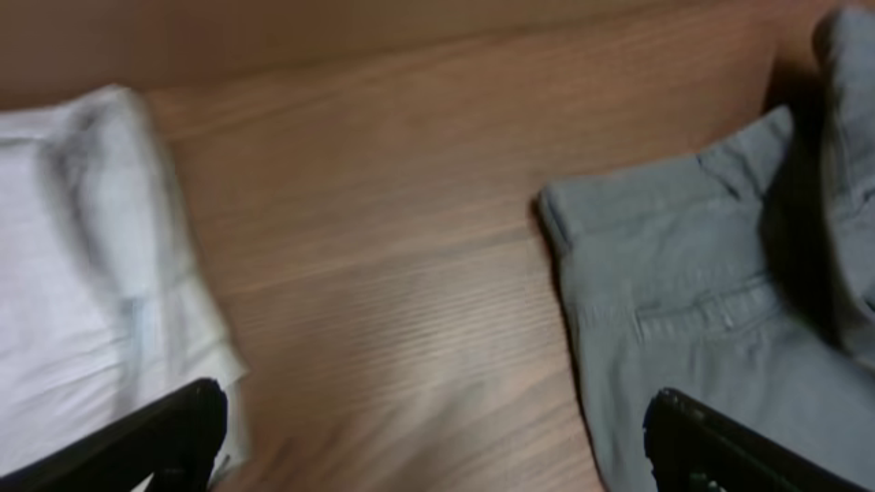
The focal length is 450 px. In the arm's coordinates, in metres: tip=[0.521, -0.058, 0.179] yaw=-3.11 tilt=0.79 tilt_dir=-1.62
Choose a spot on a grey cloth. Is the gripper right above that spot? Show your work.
Grey cloth: pixel (681, 233)
Going straight down, the gripper lands at: (412, 401)
Gap right in the picture ≈ 0.187 m
Gap up in the picture ≈ 0.113 m
Picture right, in the arm's axes = (cos(yaw), sin(yaw)) = (cos(-3.11), sin(-3.11)) = (-1.000, -0.032)
Picture up, in the arm's axes = (-sin(yaw), cos(yaw)) = (0.032, -1.000)
Move = gap right × picture right + gap up × picture up = 0.187 × (-1.000, -0.032) + 0.113 × (0.032, -1.000) = (-0.183, -0.119) m
New position = tip + move = (0.521, -0.058) + (-0.183, -0.119) = (0.338, -0.177) m
Length of the move = √((-0.183)² + (-0.119)²) = 0.218 m
Lined up (within 0.02 m)? 0.218 ≥ 0.02, so no
